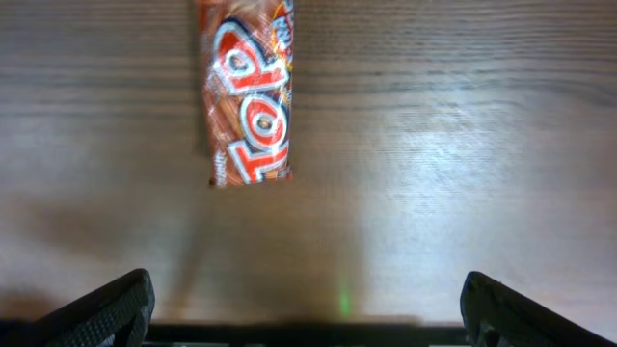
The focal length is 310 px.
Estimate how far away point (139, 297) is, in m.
0.09
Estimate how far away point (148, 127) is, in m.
0.18
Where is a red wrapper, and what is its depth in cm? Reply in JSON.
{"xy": [245, 25], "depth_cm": 12.3}
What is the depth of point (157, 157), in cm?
19.8
